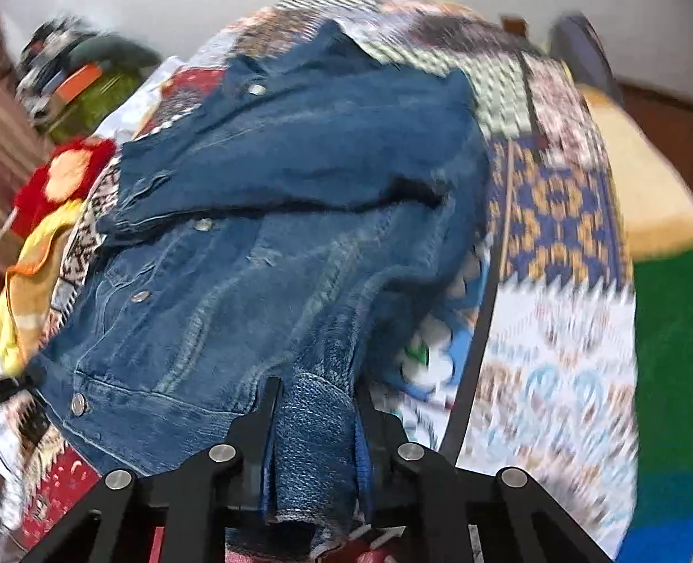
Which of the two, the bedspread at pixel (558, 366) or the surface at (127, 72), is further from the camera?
the surface at (127, 72)
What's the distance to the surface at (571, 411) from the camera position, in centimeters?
around 14.5cm
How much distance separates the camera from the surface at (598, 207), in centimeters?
around 21.4cm
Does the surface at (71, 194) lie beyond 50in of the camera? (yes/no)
no
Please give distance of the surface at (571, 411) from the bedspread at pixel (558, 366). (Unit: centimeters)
around 3.0cm
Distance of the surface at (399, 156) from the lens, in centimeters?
around 26.0cm
